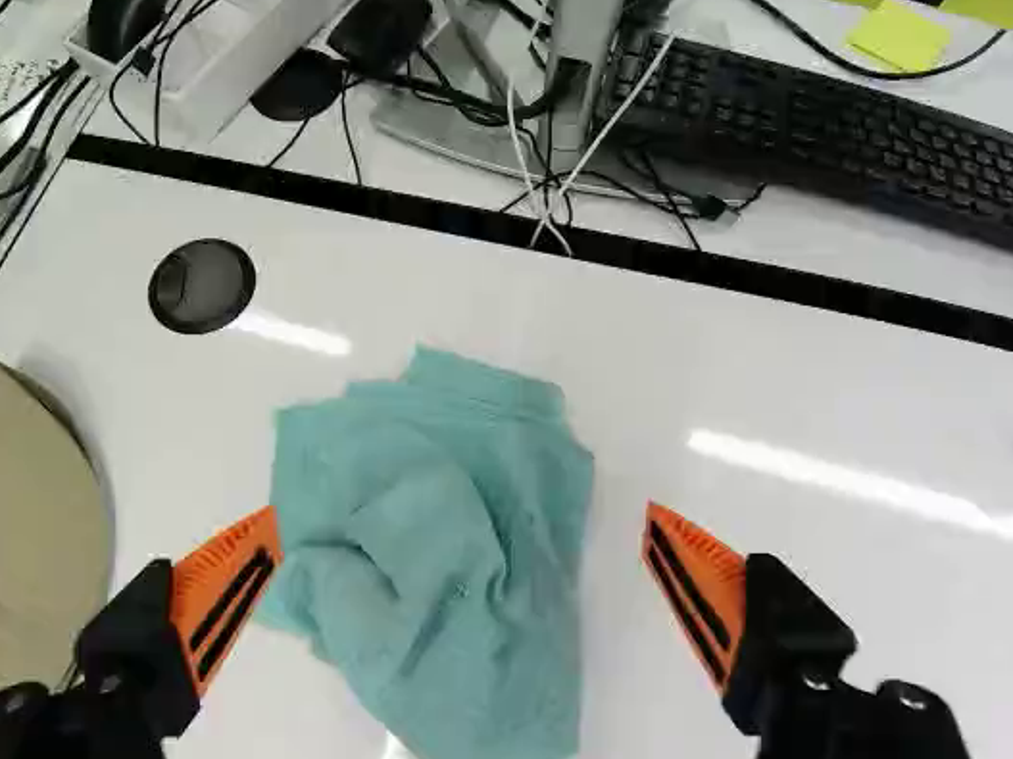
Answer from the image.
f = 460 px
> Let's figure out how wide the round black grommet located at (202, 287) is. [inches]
3.5in.
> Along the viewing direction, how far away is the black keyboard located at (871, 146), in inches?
14.1in.
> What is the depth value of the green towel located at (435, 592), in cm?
26.1cm.
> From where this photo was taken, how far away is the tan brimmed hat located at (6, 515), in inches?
12.0in.
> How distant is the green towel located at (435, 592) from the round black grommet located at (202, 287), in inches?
12.1in.
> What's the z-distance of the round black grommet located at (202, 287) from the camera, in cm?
37.5cm.
